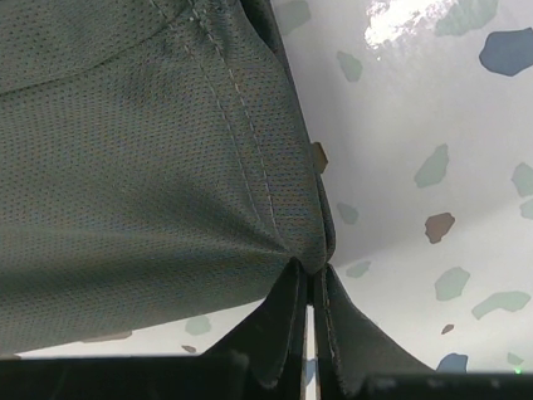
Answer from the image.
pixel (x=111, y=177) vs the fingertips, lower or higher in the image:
higher
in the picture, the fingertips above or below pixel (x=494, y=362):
above
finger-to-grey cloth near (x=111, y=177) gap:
6.3 centimeters
